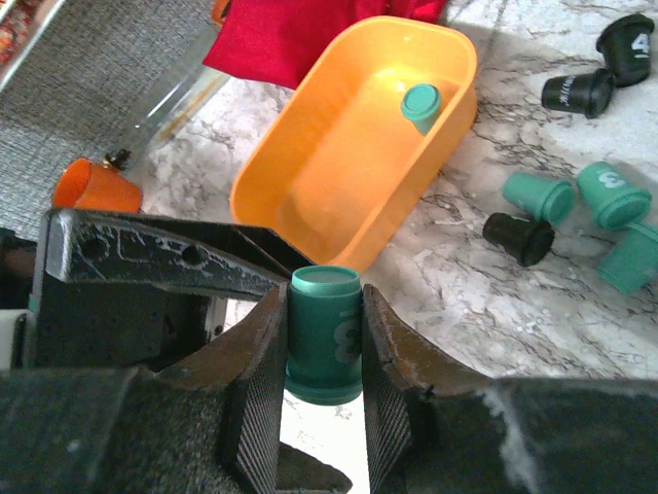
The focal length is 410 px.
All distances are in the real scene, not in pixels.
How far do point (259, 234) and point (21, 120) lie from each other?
57.3 cm

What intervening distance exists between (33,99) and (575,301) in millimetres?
700

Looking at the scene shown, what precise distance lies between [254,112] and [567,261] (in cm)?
40.8

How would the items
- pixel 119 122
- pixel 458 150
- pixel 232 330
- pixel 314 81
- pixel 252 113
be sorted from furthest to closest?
1. pixel 119 122
2. pixel 252 113
3. pixel 314 81
4. pixel 458 150
5. pixel 232 330

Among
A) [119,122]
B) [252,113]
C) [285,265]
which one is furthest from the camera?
[119,122]

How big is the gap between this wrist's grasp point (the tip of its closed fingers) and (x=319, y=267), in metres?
0.012

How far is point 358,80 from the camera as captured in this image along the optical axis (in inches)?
17.02

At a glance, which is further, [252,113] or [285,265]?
[252,113]

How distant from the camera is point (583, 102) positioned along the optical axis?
0.987 feet

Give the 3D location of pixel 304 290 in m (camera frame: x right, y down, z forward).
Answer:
(-0.009, 0.013, 0.132)

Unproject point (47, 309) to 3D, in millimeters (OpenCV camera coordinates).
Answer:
(-95, 20, 134)

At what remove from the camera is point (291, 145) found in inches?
16.59

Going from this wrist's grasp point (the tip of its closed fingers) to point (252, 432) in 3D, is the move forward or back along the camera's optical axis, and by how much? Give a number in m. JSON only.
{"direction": "back", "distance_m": 0.078}

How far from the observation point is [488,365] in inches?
11.72

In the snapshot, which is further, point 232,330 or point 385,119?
point 385,119

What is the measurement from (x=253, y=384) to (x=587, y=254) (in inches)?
11.62

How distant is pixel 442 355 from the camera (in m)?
0.085

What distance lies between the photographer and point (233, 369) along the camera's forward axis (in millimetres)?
76

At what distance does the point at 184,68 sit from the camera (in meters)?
0.640

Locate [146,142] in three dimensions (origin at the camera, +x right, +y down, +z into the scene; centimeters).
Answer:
(-29.3, -16.9, 63.6)

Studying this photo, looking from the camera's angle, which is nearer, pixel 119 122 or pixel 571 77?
pixel 571 77

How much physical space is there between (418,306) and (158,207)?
16.06 inches

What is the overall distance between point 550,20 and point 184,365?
1.414 feet

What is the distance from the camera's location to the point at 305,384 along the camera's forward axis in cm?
13.5

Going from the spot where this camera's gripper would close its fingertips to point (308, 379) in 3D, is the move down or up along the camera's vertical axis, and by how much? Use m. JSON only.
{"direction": "down", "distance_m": 0.025}

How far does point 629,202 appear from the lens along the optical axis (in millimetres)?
258

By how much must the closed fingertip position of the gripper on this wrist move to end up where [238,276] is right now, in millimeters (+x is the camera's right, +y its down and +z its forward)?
(-29, -8, 3)
